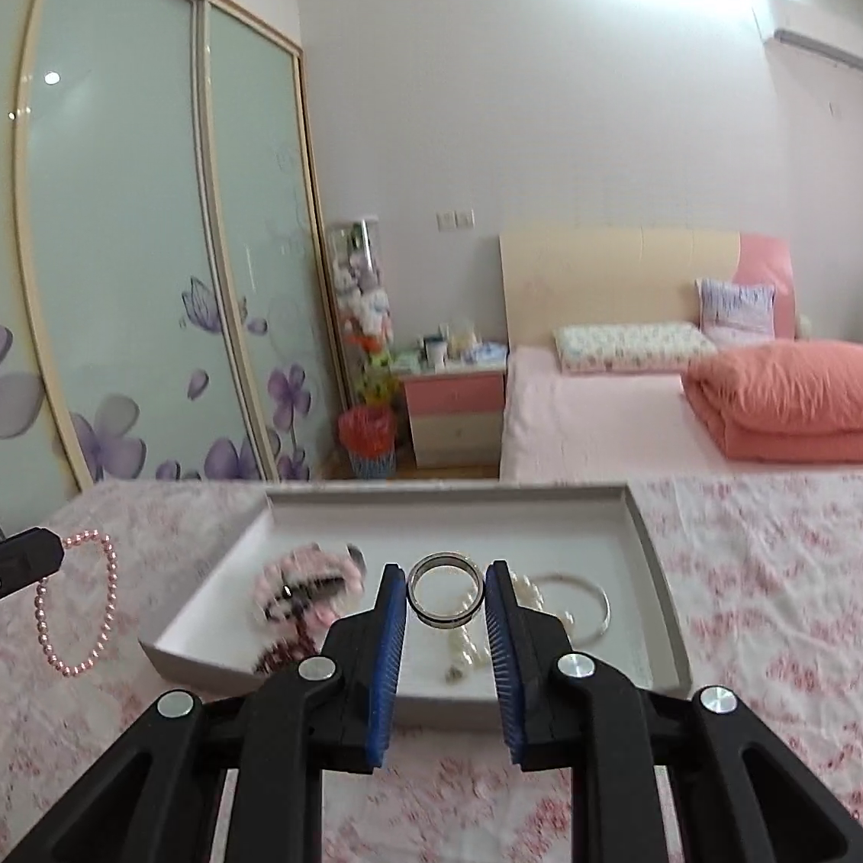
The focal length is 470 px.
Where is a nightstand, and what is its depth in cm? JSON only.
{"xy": [457, 403], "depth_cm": 206.3}
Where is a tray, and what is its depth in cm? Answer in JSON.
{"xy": [589, 530], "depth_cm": 37.1}
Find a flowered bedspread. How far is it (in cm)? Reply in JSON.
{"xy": [457, 840], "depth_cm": 16.2}
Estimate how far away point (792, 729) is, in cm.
17.1
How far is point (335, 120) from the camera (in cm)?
189.3
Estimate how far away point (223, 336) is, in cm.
149.1
